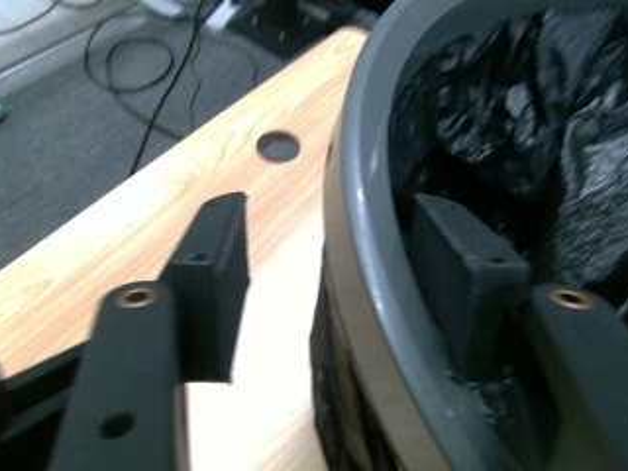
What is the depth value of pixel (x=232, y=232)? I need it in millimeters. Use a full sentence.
Pixel (x=232, y=232) sits 94 mm from the camera.
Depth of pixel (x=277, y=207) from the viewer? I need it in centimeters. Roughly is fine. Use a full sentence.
Pixel (x=277, y=207) lies at roughly 43 cm from the camera.
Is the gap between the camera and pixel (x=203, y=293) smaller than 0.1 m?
yes
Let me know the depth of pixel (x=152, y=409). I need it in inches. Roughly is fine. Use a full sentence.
Along the camera's viewing axis, pixel (x=152, y=409) is 2 in out.
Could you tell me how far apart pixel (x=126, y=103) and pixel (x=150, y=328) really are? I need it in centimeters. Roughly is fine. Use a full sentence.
The Euclidean distance from pixel (x=126, y=103) to pixel (x=150, y=328) measures 152 cm.
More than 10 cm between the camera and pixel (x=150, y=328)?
no
